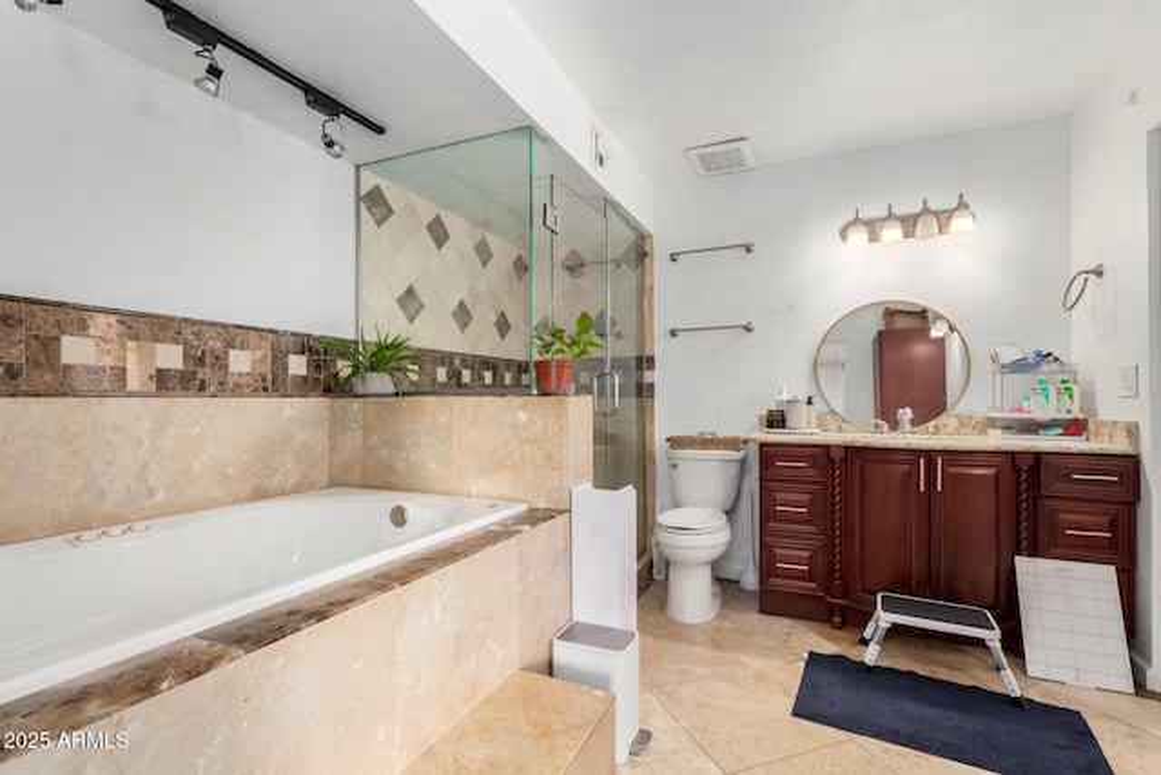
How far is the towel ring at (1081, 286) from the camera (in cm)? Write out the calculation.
Opposite edges: (1103, 264), (1062, 309)
Physical size ≈ 27.3 cm
Size in the image = √((1103 - 1062)² + (309 - 264)²) = 61 px
Focal length ≈ 540 px
Depth = focal length × physical size / size in the image = 540 × 27.3 / 61 = 241.7 cm
